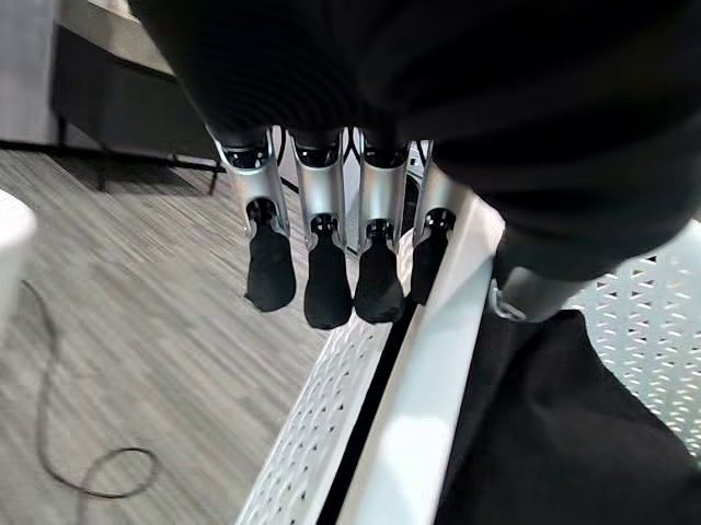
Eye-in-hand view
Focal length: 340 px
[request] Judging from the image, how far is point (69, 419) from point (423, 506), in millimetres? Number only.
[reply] 926
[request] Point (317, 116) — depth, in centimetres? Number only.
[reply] 8.4
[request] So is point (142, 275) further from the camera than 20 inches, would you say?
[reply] yep
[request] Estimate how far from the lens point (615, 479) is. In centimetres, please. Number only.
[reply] 16.3
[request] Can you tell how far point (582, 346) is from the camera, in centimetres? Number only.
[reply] 20.3
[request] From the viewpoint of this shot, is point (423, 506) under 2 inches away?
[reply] nope
